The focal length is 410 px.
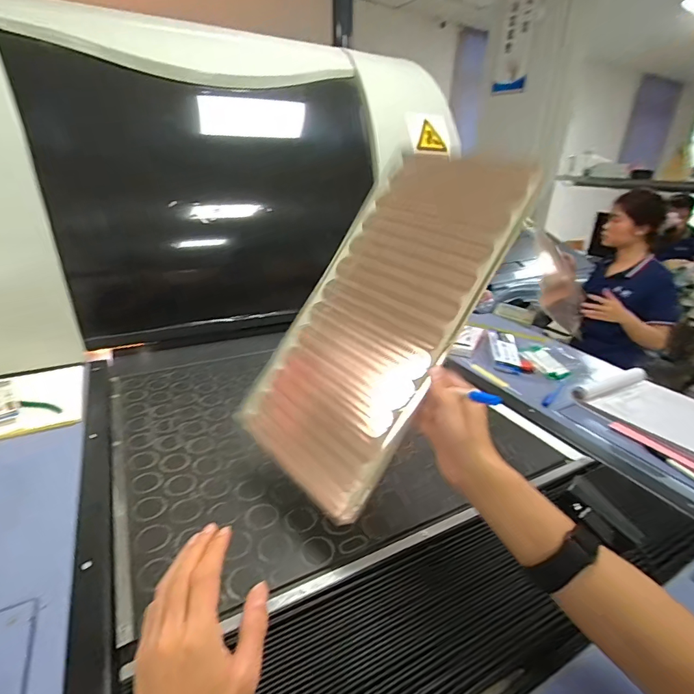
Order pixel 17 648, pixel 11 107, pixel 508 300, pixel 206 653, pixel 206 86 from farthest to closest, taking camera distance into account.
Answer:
1. pixel 508 300
2. pixel 206 86
3. pixel 11 107
4. pixel 17 648
5. pixel 206 653

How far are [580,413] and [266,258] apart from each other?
0.996 meters

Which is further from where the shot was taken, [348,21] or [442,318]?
[348,21]

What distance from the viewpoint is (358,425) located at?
54.1 centimetres

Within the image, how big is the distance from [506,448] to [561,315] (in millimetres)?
1426

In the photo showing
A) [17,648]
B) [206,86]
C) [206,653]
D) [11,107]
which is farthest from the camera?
[206,86]

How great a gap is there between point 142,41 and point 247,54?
0.288 metres

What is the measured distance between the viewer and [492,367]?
1.031 metres

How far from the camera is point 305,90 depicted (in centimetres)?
127.5

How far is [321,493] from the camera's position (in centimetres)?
51.4

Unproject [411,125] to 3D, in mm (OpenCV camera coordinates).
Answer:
(200, -693, 1285)

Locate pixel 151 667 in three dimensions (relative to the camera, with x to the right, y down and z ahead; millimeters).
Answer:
(-141, 231, 297)

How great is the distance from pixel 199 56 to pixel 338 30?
1.288 meters

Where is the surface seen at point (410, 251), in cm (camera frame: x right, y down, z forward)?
(8.8, -13.2, 57.2)

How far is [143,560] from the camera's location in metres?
0.493

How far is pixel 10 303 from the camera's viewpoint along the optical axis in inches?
34.62

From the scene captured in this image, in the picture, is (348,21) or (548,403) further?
(348,21)

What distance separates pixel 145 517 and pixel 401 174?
60.4 centimetres

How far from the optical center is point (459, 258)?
0.522m

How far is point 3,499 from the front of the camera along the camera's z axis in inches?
23.62

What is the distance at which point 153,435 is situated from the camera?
2.345ft

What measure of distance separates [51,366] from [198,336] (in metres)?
0.499

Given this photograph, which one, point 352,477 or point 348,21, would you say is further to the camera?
point 348,21
